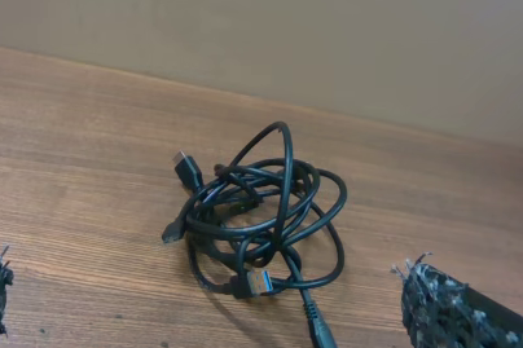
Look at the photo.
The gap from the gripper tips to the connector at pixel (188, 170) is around 0.300 m.
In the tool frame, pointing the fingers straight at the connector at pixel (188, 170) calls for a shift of 0.021 m to the left and 0.133 m down.
